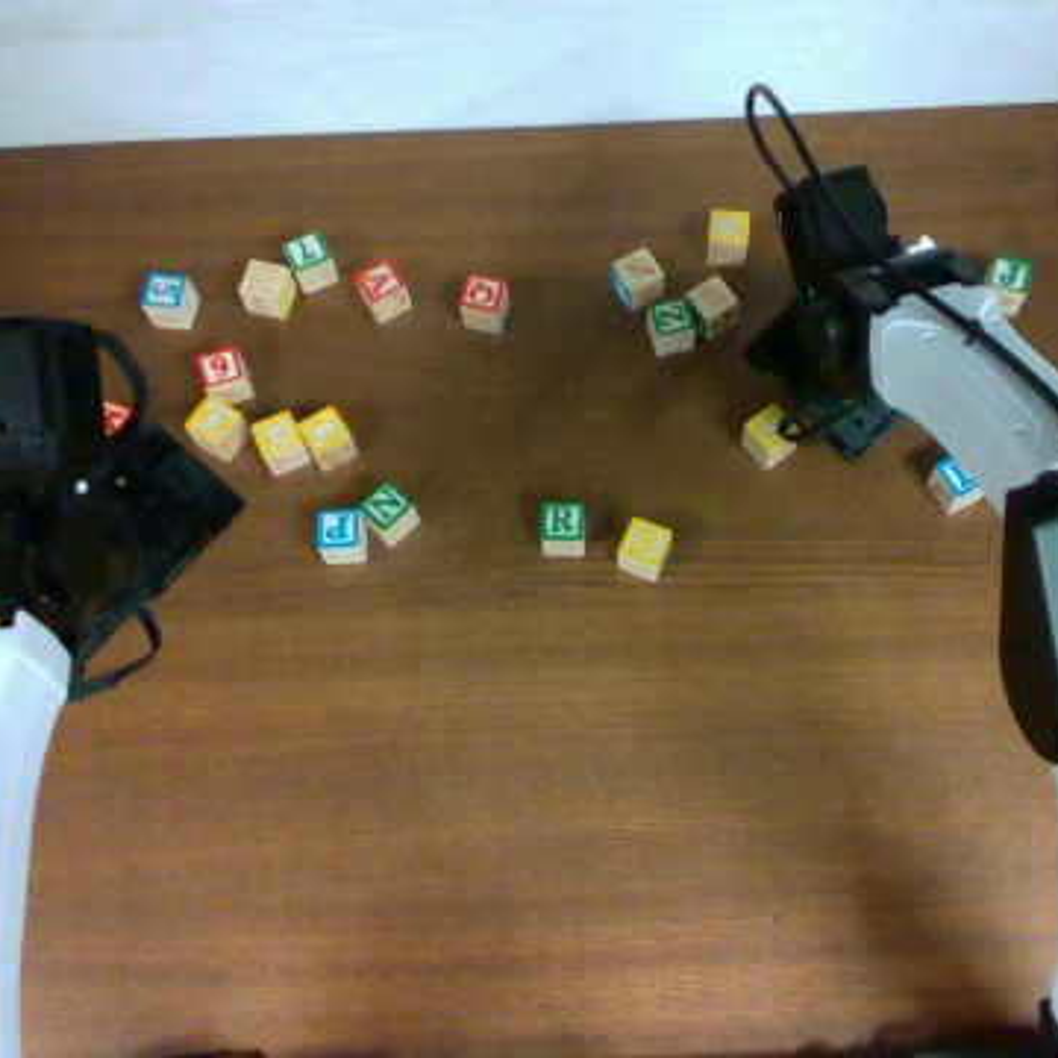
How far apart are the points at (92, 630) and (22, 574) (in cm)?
19.6
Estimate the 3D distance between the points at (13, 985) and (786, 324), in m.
0.626
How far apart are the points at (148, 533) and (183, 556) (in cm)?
2.1
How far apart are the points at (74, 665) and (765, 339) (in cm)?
48.1
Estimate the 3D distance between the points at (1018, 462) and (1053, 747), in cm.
12.3
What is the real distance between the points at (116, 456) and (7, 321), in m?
0.131
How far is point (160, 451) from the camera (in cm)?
69.5
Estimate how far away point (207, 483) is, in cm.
69.2
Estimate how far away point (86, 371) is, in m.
0.578
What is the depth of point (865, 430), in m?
0.897
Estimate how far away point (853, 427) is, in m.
0.897
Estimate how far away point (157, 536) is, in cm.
66.7
